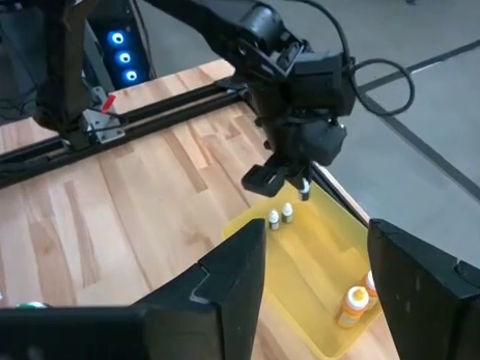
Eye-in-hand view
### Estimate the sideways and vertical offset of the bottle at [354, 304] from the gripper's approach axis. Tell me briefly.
Shift 71 millimetres to the right and 253 millimetres down.

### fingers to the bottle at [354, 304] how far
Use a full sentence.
Distance from the claw tips to the bottle at [354, 304] is estimated at 368 millimetres.

